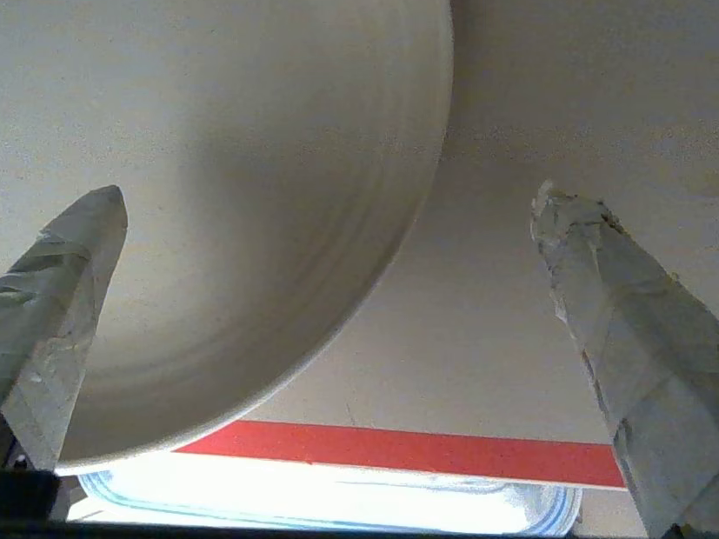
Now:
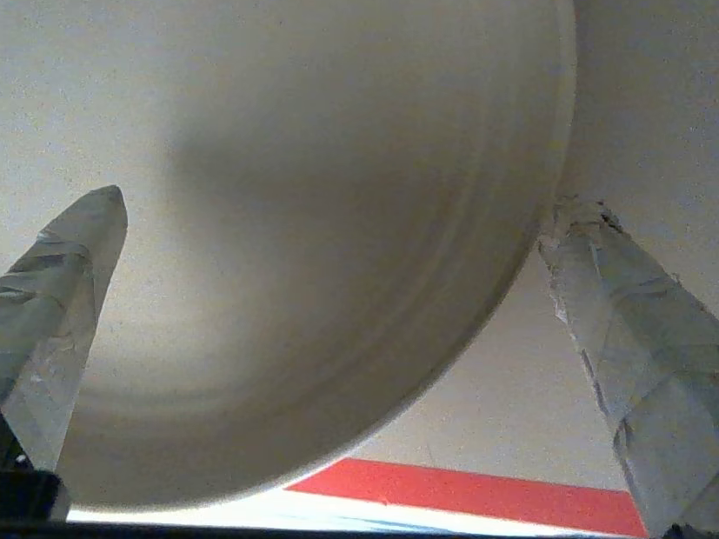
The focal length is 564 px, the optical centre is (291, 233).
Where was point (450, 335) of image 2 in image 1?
[354, 295]
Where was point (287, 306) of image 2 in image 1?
[220, 285]
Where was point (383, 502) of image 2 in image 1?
[306, 461]
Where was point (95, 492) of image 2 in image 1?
hidden
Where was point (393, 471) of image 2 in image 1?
[318, 430]
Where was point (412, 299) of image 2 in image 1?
[329, 272]
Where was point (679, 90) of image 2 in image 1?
[558, 80]
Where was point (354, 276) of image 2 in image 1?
[279, 254]
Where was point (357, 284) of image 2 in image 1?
[282, 262]
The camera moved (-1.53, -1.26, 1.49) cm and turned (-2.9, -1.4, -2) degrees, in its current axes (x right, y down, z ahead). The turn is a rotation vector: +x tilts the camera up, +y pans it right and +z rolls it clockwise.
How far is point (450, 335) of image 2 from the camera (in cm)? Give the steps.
Match in image 1: (354, 295)
Lens distortion: small
Without the rotation = (354, 295) rotated by (2.9, 1.4, 2) degrees = (366, 269)
Parallax in x = 366 - 450 = -84 px
Pixels from centre = 366 - 291 = 75 px
Depth = (focal length × move right - pixels from centre × move ahead) / parallax = (564 × (-1.53) - 75 × 1.49) / (-84) = (-862.92 - 111.75) / (-84) = -974.67 / (-84) = 11.6 cm
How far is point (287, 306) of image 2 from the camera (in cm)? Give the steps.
Match in image 1: (220, 285)
Lens distortion: small
Without the rotation = (220, 285) rotated by (2.9, 1.4, 2) degrees = (233, 254)
Parallax in x = 233 - 287 = -54 px
Pixels from centre = 233 - 291 = -58 px
Depth = (focal length × move right - pixels from centre × move ahead) / parallax = (564 × (-1.53) - (-58) × 1.49) / (-54) = (-862.92 - (-86.42)) / (-54) = -776.5 / (-54) = 14.4 cm
